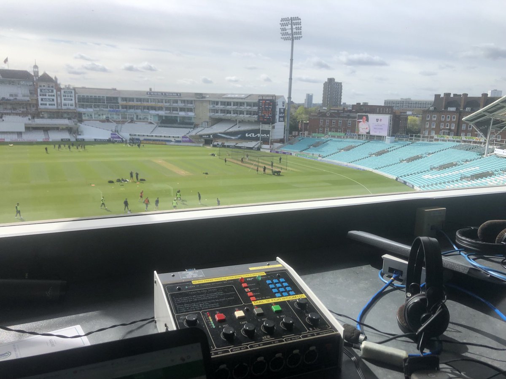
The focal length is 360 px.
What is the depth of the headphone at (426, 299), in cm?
88.0
